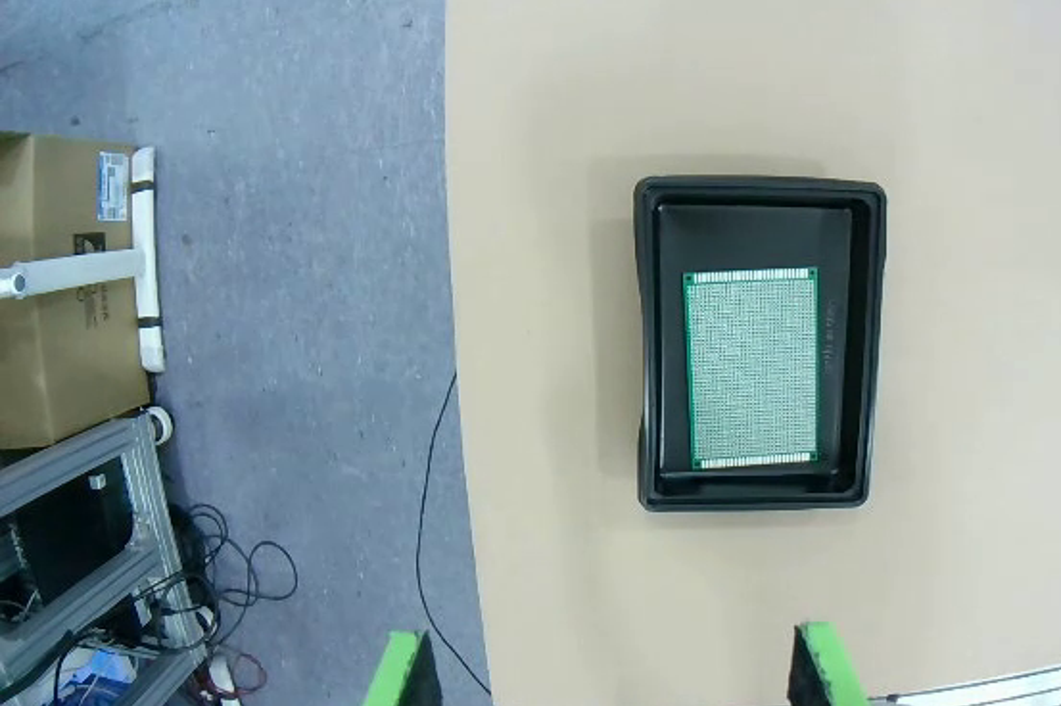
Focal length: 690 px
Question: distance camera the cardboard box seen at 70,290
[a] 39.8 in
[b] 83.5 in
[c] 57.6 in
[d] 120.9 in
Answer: a

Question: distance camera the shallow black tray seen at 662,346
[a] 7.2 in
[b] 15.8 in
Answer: b

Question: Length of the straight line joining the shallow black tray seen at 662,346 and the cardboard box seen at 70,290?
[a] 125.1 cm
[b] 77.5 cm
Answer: a

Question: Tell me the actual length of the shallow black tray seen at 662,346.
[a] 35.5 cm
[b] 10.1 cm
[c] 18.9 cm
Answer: c

